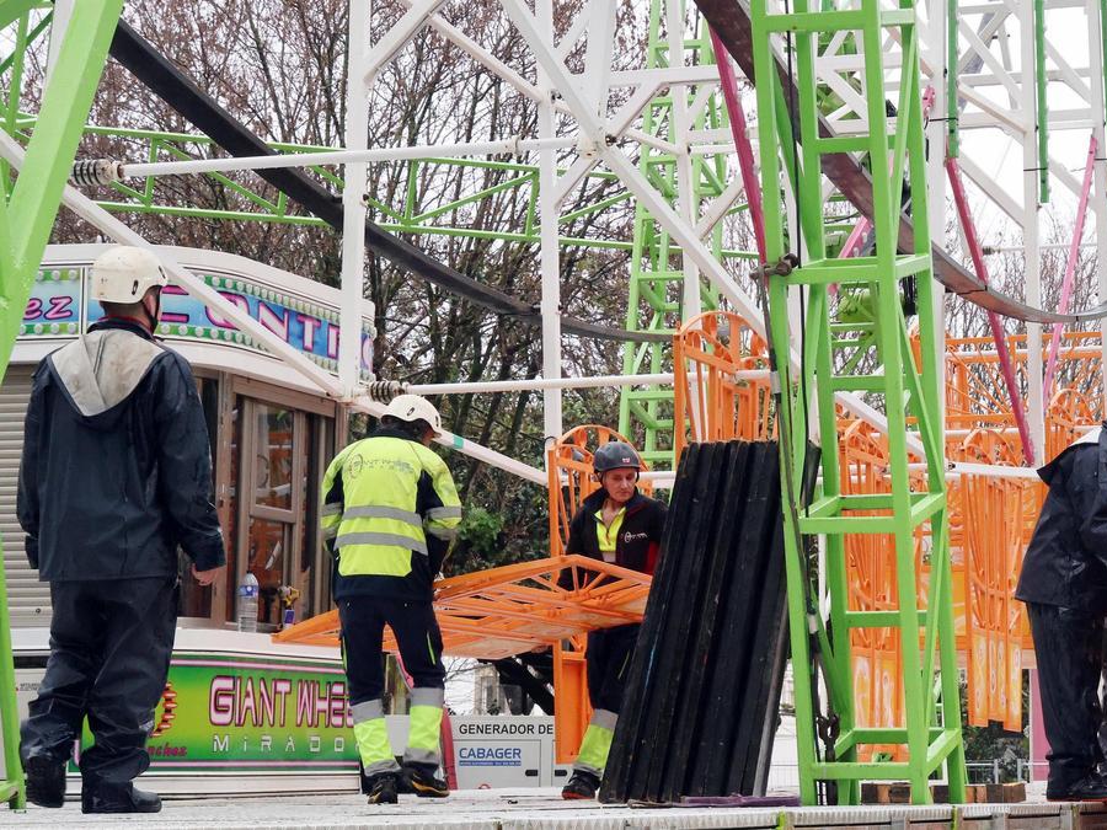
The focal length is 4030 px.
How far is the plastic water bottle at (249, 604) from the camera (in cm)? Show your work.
Opposite edges: (249, 570), (246, 631)
True size ≈ 38.4 cm
Size in the image = √((249 − 246)² + (631 − 570)²) = 61 px
Depth = focal length × true size ÷ size in the image = 4030 × 38.4 ÷ 61 = 2536.9 cm
